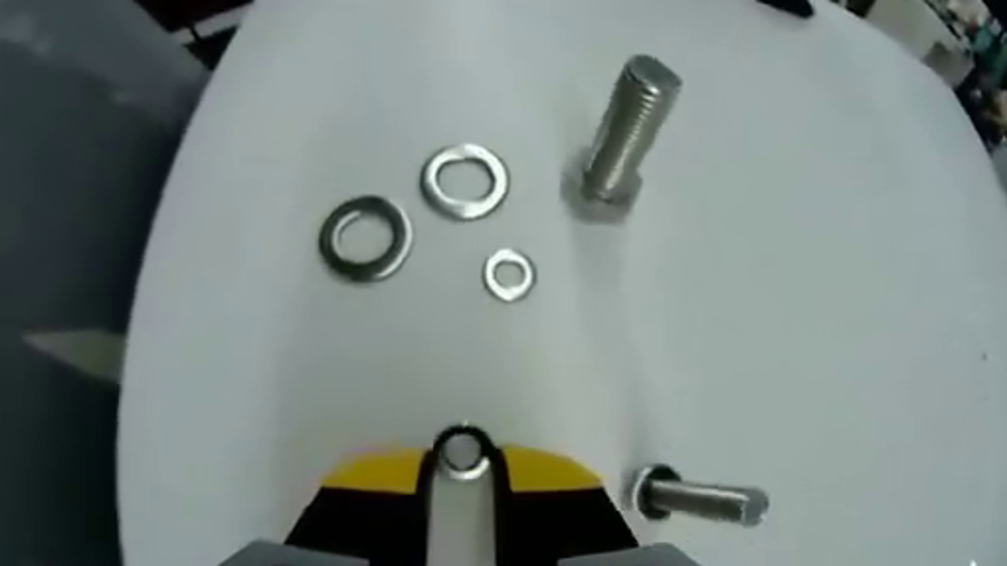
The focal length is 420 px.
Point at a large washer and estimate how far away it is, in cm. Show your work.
Location: (467, 183)
Opposite edges: (425, 162), (503, 201)
Span in pixels = √((503 - 425)² + (201 - 162)²) = 87 px
Physical span ≈ 3.6 cm
Depth = focal length · physical span / span in pixels = 420 · 3.6 / 87 = 17.4 cm
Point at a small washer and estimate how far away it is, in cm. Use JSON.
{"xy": [461, 454], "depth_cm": 12.6}
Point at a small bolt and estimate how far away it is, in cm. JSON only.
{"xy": [699, 501], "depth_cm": 8.4}
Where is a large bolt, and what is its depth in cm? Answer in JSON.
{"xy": [624, 135], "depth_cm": 12.2}
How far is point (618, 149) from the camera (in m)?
0.129
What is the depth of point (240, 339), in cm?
14.4
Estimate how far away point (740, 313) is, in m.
0.140
